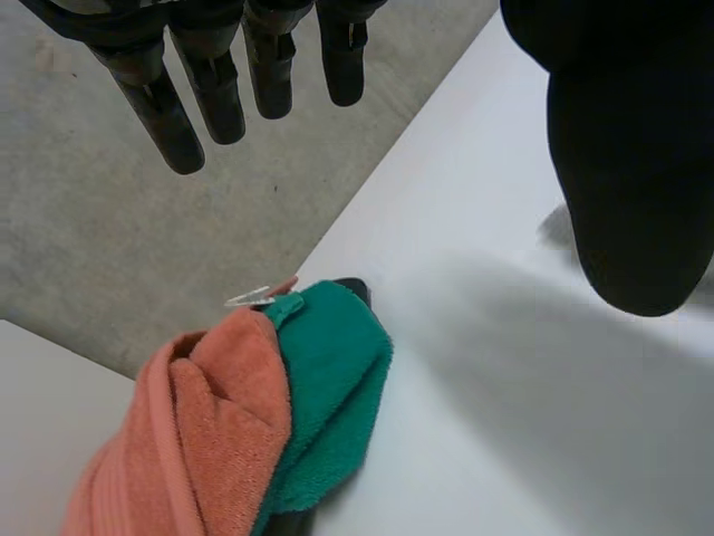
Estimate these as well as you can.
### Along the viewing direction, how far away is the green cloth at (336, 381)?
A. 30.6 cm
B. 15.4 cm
A

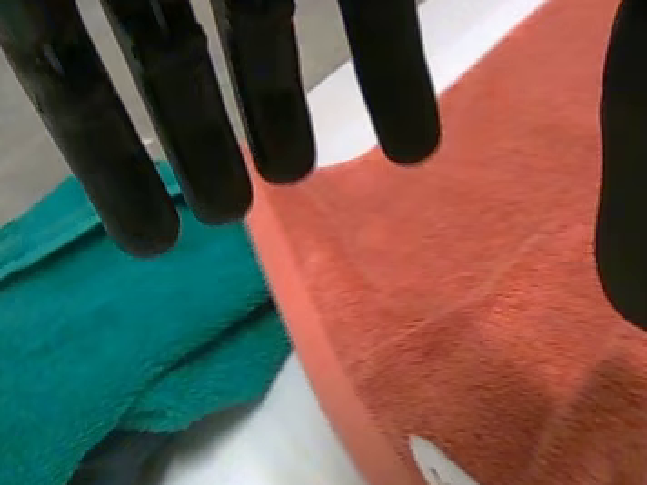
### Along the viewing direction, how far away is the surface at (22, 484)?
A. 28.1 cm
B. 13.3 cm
A

